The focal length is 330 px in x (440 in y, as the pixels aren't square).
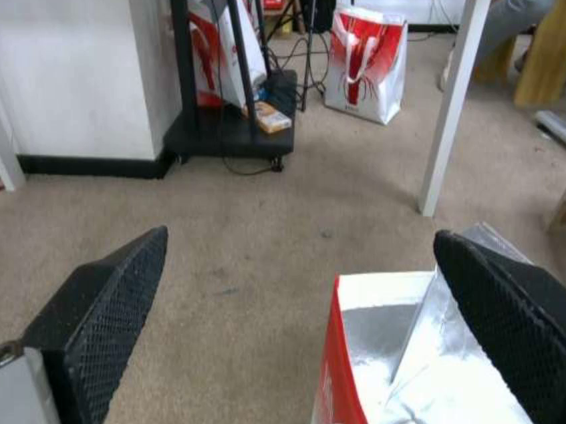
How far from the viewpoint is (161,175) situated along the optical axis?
1.016 meters

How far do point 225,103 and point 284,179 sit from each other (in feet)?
1.192

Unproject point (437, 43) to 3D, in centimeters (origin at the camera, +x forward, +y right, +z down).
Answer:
(245.7, 114.8, -94.2)

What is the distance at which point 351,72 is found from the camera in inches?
52.39

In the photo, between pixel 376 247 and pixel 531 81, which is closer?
pixel 376 247

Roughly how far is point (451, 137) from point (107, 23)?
900mm

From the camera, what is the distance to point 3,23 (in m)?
0.841

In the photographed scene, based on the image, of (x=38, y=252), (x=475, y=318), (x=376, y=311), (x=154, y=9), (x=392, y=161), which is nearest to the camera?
(x=475, y=318)

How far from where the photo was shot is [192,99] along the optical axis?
103.1cm

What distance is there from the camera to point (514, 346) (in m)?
0.086

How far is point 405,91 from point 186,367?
1.500 meters

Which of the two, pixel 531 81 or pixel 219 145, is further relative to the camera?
pixel 531 81

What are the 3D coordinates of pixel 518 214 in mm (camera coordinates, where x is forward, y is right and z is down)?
(936, 669, 5)

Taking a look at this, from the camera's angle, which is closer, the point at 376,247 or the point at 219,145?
the point at 376,247

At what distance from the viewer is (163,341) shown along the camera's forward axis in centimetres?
60.6

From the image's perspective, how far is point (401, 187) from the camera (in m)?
1.017

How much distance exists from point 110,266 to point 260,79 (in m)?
1.150

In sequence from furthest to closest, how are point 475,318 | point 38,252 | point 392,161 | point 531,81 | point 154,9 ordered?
point 531,81 → point 392,161 → point 154,9 → point 38,252 → point 475,318

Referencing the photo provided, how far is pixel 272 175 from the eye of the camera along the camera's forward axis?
104.6 centimetres

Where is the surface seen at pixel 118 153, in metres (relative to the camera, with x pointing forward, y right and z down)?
(0.990, -0.509, -0.136)

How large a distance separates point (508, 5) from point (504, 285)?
5.377 ft

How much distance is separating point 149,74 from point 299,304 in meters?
0.664

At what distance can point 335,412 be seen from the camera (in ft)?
0.859
